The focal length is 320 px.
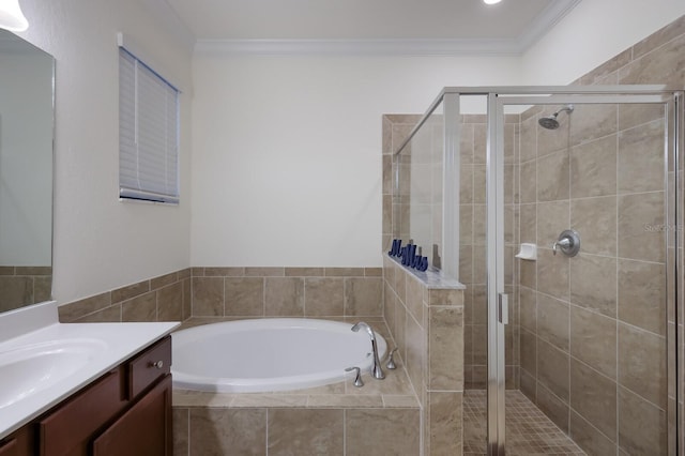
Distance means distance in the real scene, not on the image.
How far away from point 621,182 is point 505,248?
0.56m

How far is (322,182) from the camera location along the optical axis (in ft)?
7.98

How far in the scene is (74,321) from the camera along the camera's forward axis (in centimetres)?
137

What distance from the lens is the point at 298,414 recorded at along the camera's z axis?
1310 millimetres

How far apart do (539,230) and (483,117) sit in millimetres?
534

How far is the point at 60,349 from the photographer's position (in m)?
1.04

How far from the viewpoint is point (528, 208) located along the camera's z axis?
1.36 m

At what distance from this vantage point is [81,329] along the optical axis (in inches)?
47.7

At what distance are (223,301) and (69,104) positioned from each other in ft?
5.06

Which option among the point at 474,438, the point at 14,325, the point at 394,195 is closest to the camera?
the point at 14,325

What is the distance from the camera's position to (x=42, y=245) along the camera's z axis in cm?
123

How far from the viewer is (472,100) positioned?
1349mm

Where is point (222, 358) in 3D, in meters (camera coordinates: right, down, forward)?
(-0.78, 0.84, 2.09)

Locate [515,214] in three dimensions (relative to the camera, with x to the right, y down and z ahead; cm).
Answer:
(72, -6, 134)

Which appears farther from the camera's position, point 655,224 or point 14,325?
point 655,224

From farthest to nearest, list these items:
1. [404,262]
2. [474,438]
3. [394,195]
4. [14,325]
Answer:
1. [394,195]
2. [404,262]
3. [474,438]
4. [14,325]

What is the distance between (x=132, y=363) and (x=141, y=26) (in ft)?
6.02

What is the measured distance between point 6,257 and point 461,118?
1756 mm

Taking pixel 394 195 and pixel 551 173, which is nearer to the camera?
pixel 551 173

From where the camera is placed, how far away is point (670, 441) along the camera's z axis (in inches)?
51.1

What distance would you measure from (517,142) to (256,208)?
1764 mm

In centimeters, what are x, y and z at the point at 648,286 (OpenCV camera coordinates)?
(127, 24, 135)

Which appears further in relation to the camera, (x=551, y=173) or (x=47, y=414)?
(x=551, y=173)
